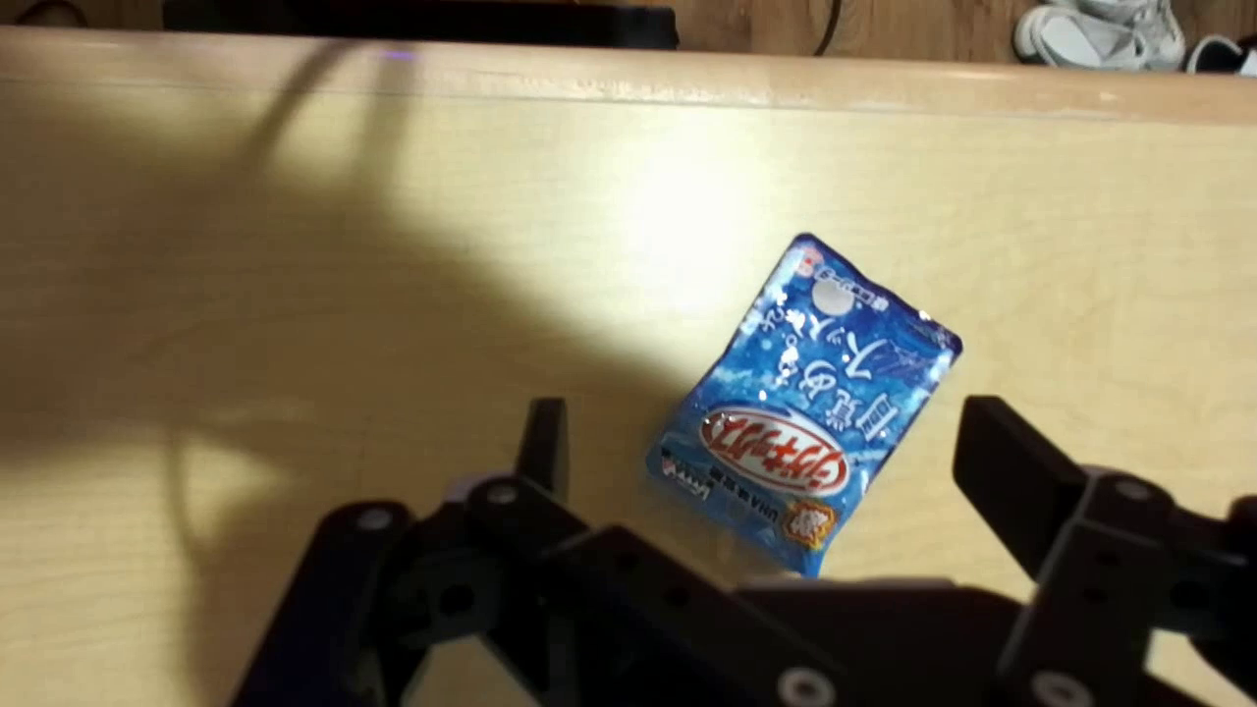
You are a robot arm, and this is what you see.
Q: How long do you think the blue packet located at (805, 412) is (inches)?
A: 4.8in
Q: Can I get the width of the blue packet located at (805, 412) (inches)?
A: 3.4in
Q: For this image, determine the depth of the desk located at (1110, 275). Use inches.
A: 12.4in
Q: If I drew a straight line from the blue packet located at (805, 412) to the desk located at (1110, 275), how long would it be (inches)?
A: 5.9in
